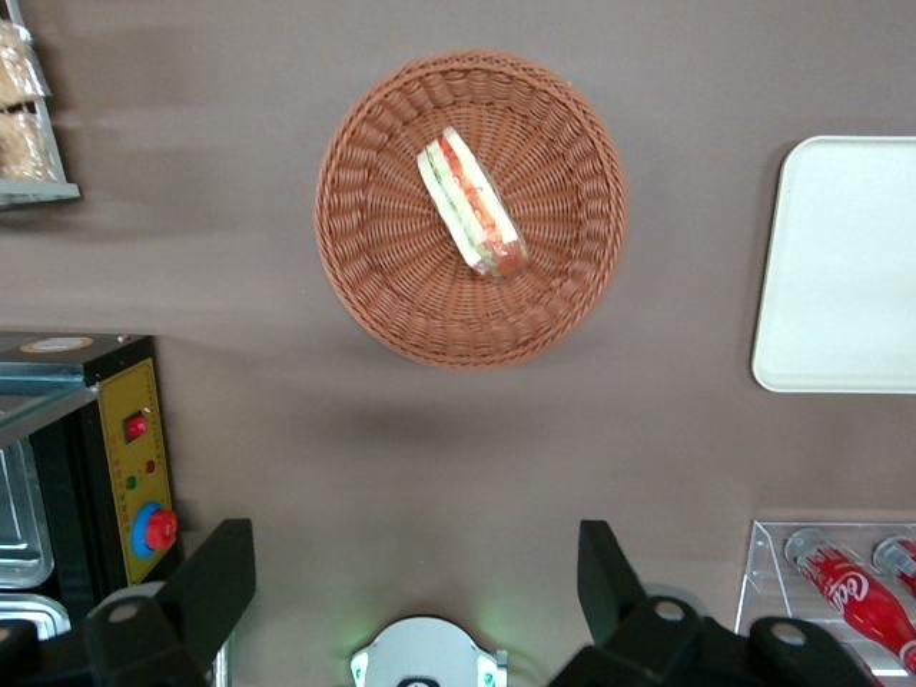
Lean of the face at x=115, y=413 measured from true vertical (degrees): 1
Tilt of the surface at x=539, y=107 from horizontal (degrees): 64
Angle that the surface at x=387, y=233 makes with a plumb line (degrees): 89
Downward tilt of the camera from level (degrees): 76
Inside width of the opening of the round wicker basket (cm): 27.4
